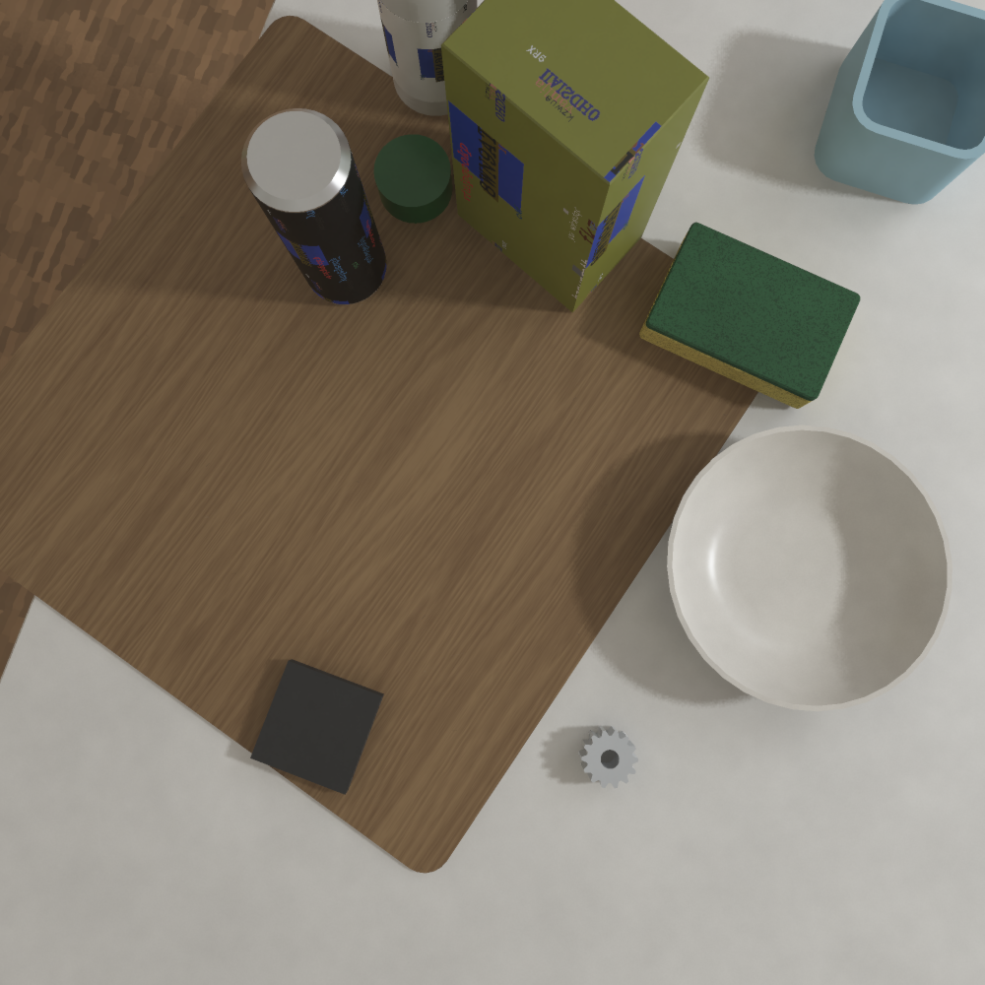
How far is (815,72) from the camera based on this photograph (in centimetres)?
52.2

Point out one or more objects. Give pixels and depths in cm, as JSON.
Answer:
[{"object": "can", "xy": [316, 203], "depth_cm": 37.2}, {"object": "box", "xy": [563, 132], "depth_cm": 34.1}]

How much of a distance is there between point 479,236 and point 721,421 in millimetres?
196

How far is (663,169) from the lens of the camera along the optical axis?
0.408 meters

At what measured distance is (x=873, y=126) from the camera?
0.458m

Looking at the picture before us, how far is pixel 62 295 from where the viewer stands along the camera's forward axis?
0.503m

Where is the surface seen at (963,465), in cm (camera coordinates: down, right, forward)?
(-1.7, 29.8, 49.1)

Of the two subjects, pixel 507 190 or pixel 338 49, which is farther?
pixel 338 49

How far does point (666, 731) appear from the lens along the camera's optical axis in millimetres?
473

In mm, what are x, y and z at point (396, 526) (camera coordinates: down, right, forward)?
(21, -60, 485)

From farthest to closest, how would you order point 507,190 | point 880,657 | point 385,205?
point 385,205, point 880,657, point 507,190

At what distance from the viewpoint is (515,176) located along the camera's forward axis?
40.0 cm

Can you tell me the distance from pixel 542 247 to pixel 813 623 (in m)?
0.279

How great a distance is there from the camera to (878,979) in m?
0.457

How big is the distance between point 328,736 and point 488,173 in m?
0.334

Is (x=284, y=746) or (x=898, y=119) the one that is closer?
(x=284, y=746)

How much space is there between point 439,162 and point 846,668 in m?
0.396

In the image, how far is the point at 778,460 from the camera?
47.5cm
